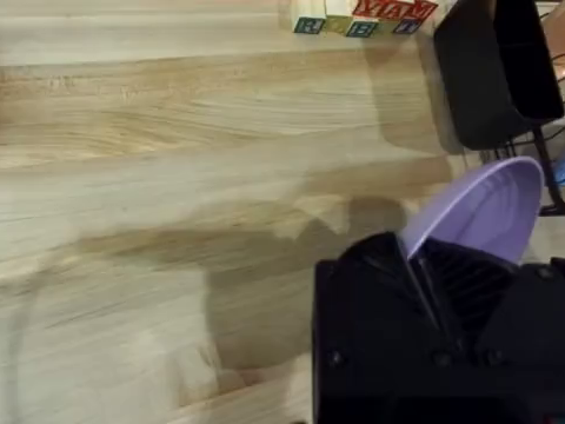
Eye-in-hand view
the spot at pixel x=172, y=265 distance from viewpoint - 39.3 cm.
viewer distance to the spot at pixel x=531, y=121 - 36.7 cm.
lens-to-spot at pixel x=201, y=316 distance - 39.0 cm.
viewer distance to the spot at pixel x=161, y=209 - 40.0 cm.
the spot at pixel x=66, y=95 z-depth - 40.1 cm.
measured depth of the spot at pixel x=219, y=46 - 44.6 cm.
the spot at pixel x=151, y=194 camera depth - 40.0 cm.
